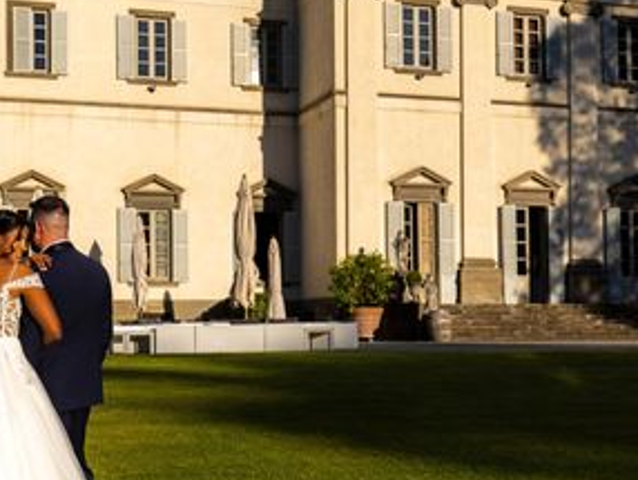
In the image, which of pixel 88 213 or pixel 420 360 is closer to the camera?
pixel 420 360

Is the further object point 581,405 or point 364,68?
point 364,68

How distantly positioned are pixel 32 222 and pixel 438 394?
27.9 feet

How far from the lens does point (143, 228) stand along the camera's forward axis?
29.7 meters

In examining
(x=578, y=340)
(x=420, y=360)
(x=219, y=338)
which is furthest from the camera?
(x=578, y=340)

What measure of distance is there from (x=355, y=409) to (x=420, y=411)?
0.71 metres

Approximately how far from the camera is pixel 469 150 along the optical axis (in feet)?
97.7

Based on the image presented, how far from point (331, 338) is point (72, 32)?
12.2 metres

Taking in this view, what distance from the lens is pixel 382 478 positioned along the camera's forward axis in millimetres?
7412

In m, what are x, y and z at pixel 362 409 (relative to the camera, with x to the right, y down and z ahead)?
(0.47, 1.83, 11.62)

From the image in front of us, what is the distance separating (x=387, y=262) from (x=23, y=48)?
11.2 metres

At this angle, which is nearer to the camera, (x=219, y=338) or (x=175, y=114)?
(x=219, y=338)

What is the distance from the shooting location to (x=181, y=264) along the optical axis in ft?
97.2

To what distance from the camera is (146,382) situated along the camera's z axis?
49.1 ft

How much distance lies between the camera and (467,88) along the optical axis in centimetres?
2977

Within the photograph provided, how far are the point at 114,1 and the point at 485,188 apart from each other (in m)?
11.3

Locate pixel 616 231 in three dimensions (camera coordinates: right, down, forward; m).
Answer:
(8.60, -0.25, 31.23)

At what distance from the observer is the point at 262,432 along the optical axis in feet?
32.4

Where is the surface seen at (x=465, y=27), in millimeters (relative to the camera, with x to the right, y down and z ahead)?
(4007, -5804, 29822)

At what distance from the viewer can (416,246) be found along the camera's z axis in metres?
29.3

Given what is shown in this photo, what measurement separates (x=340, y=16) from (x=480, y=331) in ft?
29.4

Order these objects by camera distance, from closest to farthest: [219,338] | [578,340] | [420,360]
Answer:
[420,360]
[219,338]
[578,340]

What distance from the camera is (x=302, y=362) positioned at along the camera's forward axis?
18273mm
